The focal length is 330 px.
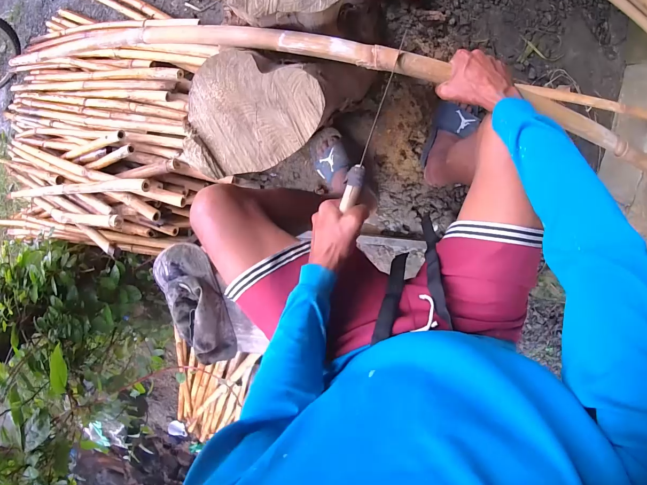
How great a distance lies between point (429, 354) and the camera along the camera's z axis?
320 mm

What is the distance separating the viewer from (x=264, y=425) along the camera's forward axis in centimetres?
33.5

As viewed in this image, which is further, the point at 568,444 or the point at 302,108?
the point at 302,108

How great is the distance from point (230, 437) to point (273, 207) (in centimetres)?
38.8

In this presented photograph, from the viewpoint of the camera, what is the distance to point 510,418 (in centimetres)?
18.5

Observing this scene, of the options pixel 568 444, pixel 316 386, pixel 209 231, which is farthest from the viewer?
pixel 209 231

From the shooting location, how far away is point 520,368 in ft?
0.79

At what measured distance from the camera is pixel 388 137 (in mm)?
853

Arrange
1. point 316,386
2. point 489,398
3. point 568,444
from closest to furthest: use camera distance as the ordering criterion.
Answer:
point 568,444 → point 489,398 → point 316,386

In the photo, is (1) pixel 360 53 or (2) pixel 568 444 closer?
(2) pixel 568 444

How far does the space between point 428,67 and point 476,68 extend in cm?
7.0

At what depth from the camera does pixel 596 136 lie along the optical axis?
37.9 cm

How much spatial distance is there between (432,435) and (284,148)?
43.4cm

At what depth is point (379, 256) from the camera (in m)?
1.01

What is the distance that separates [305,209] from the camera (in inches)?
25.20

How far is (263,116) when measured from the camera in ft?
1.55

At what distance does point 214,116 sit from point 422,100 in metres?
0.57

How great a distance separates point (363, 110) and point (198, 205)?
0.54 meters

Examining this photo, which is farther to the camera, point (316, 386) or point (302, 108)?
point (302, 108)

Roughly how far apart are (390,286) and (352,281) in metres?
0.07

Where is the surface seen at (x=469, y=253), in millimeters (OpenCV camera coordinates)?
(204, 15, 427)

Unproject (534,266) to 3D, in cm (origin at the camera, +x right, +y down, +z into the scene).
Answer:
(30.4, 3.5, 40.4)

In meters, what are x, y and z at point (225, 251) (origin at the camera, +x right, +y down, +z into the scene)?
(-0.158, 0.014, 0.510)
